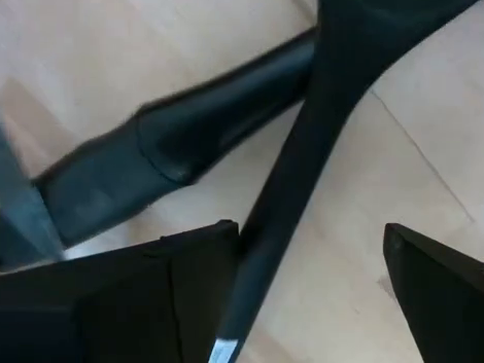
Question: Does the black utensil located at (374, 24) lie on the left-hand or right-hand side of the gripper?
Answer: right

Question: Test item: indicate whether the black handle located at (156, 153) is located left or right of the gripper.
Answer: left

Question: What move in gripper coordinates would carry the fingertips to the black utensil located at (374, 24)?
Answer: right by 1.6 cm, up by 6.4 cm, forward by 1.0 cm

